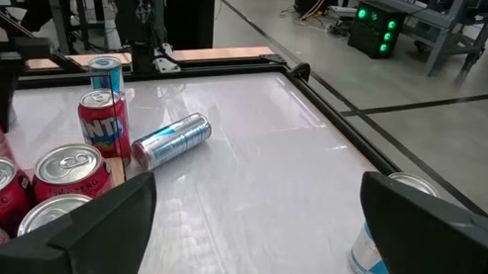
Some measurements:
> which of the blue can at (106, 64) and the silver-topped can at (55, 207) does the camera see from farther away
blue can
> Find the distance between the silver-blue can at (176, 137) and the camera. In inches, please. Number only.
20.5
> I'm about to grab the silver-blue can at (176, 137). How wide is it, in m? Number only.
0.051
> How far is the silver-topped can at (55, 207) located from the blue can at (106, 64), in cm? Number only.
33.8
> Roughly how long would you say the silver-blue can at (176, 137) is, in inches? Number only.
5.4
